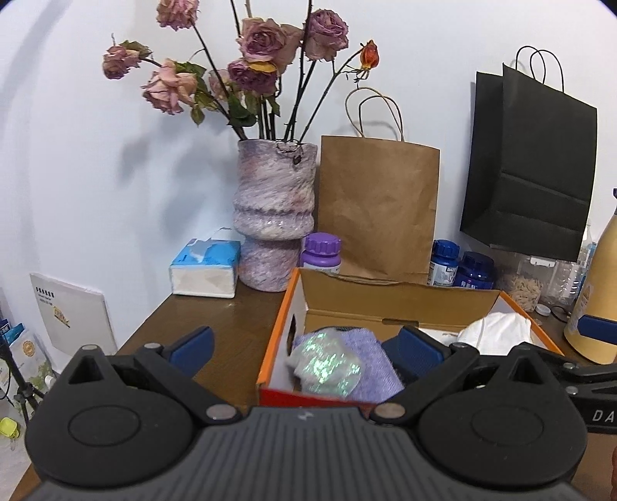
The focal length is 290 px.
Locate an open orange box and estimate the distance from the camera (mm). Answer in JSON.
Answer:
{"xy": [278, 331], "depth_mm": 248}

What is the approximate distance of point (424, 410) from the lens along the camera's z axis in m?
0.060

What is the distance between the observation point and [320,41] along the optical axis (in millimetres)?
269

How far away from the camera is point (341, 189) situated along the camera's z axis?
457 mm

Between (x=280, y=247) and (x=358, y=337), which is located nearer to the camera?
(x=358, y=337)

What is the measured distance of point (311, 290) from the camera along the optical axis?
1.317 ft

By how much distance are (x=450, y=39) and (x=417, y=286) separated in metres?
0.477

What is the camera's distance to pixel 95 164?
527 mm

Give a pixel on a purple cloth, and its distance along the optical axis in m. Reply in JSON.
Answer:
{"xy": [370, 346], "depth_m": 0.287}

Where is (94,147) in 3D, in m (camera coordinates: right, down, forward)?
(-0.509, -0.262, 0.513)

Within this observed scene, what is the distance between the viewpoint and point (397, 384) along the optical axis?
23.1 centimetres

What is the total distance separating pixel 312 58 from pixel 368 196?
231 millimetres

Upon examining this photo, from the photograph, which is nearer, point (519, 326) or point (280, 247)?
point (519, 326)

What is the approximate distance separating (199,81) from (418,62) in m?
0.386

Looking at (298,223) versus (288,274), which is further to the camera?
(288,274)

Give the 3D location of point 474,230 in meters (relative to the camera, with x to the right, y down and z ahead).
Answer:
(0.304, -0.049, 0.457)

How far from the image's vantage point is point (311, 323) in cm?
38.8

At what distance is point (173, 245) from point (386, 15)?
2.121ft

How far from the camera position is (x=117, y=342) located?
708 millimetres
